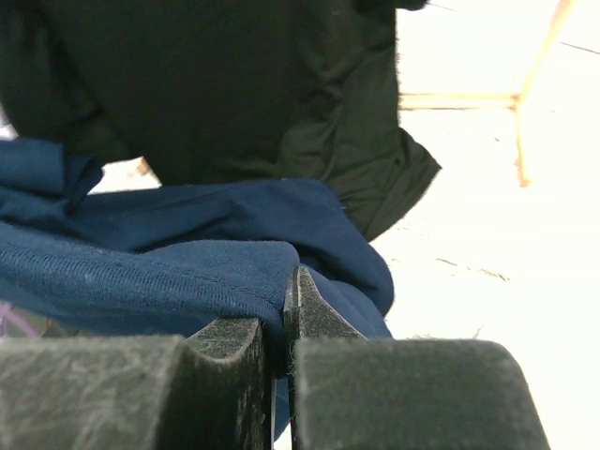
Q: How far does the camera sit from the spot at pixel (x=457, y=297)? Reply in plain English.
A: The z-distance from the camera to the spot at pixel (x=457, y=297) is 450 mm.
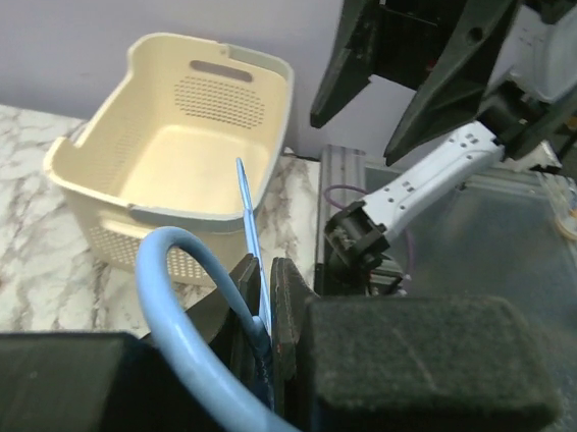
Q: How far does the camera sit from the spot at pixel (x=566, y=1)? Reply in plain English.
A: The z-distance from the camera to the spot at pixel (x=566, y=1) is 304 mm.
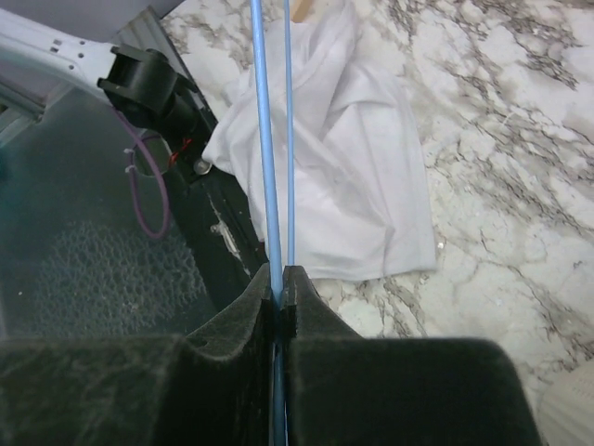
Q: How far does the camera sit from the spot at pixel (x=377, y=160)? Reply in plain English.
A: The z-distance from the camera to the spot at pixel (x=377, y=160) is 467 mm.
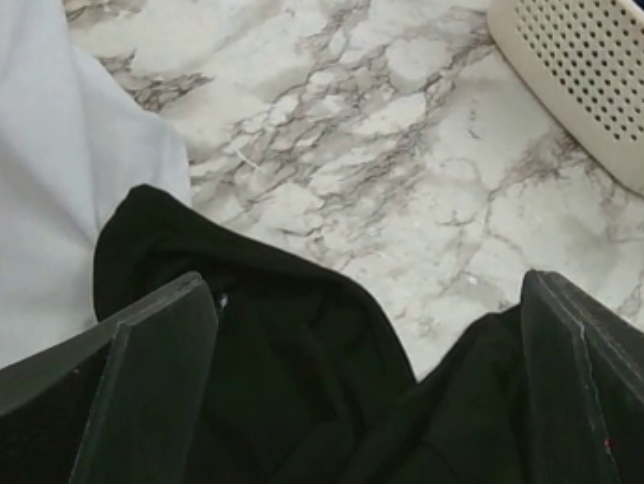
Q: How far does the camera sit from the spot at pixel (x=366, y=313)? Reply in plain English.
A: The z-distance from the camera to the spot at pixel (x=366, y=313) is 449 mm.
